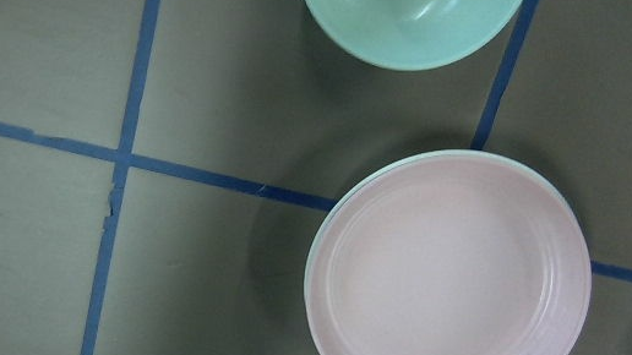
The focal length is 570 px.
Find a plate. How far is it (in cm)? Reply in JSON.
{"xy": [447, 268], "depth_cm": 42.4}
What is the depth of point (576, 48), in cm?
38.5
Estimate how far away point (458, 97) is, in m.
0.394
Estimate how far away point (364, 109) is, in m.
0.397
